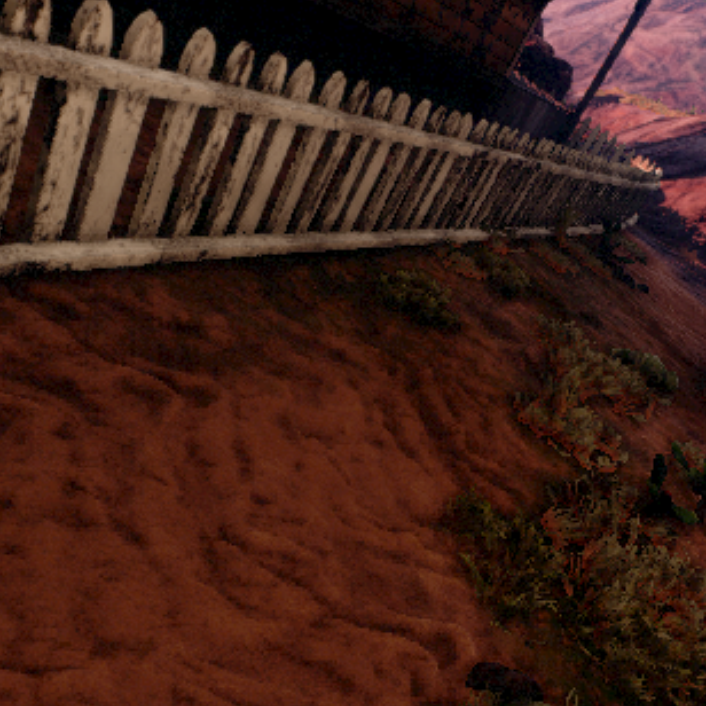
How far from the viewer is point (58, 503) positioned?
2260 mm

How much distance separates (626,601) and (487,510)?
0.75m

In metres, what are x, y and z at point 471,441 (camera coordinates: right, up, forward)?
(0.61, -0.46, 3.66)

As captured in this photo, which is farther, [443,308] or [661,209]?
[661,209]

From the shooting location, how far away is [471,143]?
576 centimetres

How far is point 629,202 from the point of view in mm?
12063

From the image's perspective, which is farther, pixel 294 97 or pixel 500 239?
pixel 500 239

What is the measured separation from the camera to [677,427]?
17.9 feet

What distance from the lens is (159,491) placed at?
2.45 metres

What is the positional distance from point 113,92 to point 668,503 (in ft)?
10.2

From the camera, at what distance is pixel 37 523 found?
7.06 feet

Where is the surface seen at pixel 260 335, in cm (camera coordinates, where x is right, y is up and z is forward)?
(-40, 4, 358)

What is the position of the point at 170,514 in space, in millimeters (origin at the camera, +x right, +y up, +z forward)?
(-567, -534, 2399)

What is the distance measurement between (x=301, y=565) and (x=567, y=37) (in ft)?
169

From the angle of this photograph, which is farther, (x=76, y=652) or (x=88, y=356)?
(x=88, y=356)

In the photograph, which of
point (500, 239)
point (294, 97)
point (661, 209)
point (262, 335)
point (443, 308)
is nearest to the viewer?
point (262, 335)

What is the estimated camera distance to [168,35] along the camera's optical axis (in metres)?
6.84

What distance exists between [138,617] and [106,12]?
6.62 ft

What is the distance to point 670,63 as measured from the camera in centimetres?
4208

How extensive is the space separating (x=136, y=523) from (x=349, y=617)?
2.36 ft

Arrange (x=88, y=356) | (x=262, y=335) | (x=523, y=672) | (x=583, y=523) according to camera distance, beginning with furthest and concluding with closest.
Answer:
(x=262, y=335) → (x=583, y=523) → (x=88, y=356) → (x=523, y=672)

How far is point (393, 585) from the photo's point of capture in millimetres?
2545

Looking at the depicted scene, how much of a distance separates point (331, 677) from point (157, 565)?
61 cm
